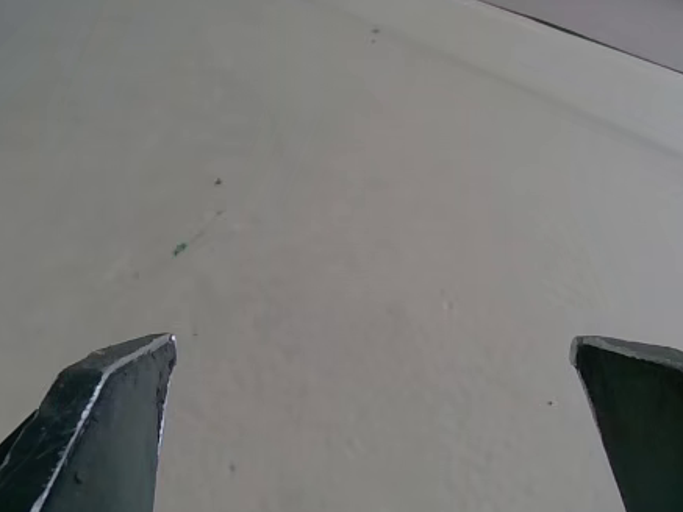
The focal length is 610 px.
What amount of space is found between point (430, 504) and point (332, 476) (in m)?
0.024

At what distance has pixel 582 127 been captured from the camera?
9.39 inches

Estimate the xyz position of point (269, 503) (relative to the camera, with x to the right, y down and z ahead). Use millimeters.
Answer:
(-17, 59, 142)

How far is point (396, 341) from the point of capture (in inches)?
6.76

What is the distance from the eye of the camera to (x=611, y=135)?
236 millimetres

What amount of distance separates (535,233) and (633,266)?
1.24 inches

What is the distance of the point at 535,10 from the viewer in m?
0.300

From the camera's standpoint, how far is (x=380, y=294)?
0.183m

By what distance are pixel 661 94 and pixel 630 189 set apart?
67mm

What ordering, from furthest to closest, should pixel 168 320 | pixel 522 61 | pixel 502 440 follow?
pixel 522 61 → pixel 168 320 → pixel 502 440

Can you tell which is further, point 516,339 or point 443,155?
point 443,155

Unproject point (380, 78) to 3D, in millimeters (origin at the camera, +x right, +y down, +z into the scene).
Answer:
(16, -74, 258)

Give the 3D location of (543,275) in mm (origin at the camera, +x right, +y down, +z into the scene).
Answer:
(62, 6, 188)

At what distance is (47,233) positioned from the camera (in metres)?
0.199

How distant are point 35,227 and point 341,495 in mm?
135

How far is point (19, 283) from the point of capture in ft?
0.614

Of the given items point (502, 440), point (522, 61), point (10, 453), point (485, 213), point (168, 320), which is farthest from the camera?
point (522, 61)

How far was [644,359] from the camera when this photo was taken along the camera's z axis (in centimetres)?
8.5

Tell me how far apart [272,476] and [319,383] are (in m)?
0.028

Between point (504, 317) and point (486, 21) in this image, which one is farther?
point (486, 21)

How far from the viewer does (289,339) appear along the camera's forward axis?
0.567 ft

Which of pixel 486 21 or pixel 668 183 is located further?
pixel 486 21

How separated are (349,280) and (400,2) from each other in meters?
0.177
